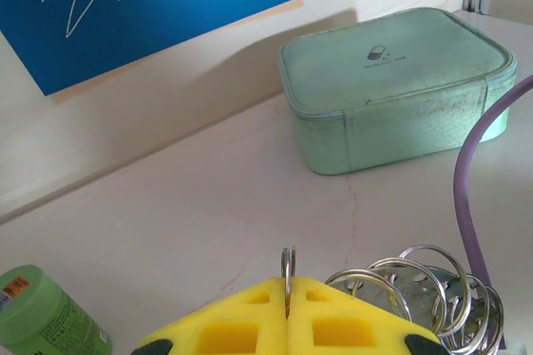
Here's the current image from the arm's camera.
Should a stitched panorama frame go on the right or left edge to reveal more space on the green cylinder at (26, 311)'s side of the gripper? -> left
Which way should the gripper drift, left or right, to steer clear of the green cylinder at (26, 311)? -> right
